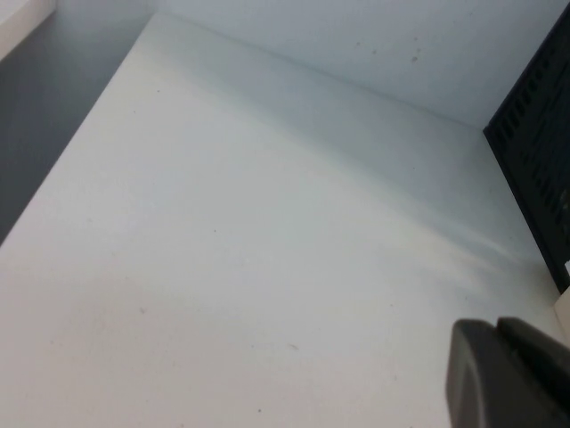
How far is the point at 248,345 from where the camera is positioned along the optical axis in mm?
283

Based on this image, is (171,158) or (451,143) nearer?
(171,158)

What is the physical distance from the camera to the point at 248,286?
314mm

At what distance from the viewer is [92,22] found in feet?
1.858

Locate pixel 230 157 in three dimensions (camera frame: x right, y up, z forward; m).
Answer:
(-0.039, 0.049, 0.408)

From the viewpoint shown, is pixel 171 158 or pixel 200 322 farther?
pixel 171 158

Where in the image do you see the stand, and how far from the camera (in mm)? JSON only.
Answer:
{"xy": [540, 168], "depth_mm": 505}

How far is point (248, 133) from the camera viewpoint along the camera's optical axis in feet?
1.452

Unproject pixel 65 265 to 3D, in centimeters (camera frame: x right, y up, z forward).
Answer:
(-11.2, -2.3, 28.0)

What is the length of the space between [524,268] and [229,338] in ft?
0.891

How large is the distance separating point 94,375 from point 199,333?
5.6 cm

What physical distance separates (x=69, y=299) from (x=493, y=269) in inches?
12.21

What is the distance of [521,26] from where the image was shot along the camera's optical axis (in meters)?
0.554

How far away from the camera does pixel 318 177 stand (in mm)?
430

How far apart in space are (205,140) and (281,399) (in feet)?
0.712

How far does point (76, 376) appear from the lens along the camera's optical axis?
237 millimetres

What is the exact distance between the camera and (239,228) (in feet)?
1.146

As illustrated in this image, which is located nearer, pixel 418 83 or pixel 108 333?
pixel 108 333
